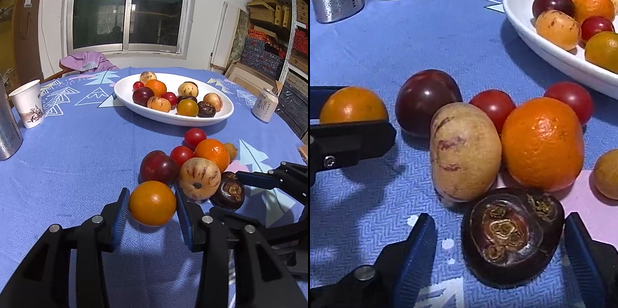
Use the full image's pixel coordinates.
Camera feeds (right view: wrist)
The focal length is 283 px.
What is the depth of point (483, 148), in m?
0.116
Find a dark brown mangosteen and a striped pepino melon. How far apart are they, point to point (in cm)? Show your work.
Dark brown mangosteen: pixel (512, 239), depth ≈ 11.0 cm
Striped pepino melon: pixel (464, 151), depth ≈ 11.2 cm
Gap in the image plane ≈ 4.0 cm
Depth gap = 11.2 - 11.0 = 0.2 cm
Straight-line distance = sqrt(gap in the image plane^2 + depth gap^2) = sqrt(4.0^2 + 0.2^2) = 4.0 cm
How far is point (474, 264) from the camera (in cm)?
10.9
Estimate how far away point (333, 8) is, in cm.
27.6
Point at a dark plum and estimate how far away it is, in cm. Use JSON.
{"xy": [428, 101], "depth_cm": 14.2}
